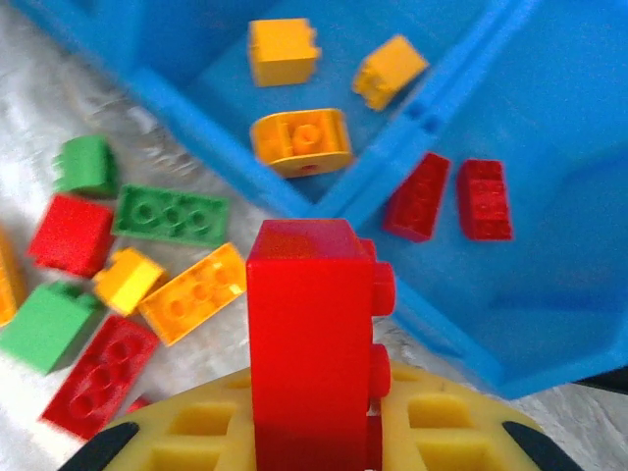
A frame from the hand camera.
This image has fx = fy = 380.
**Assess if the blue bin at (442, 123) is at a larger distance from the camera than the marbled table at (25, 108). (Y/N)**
N.

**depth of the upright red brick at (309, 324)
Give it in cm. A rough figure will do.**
6 centimetres.

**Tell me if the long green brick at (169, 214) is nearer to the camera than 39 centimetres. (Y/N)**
Y.

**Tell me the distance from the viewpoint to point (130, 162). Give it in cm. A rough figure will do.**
26 centimetres.

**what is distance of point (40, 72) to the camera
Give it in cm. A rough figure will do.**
26 centimetres.

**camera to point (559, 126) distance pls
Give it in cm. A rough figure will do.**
32 centimetres.

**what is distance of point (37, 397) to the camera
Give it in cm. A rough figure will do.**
22 centimetres.

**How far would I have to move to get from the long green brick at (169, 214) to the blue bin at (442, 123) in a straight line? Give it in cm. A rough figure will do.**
17 centimetres.

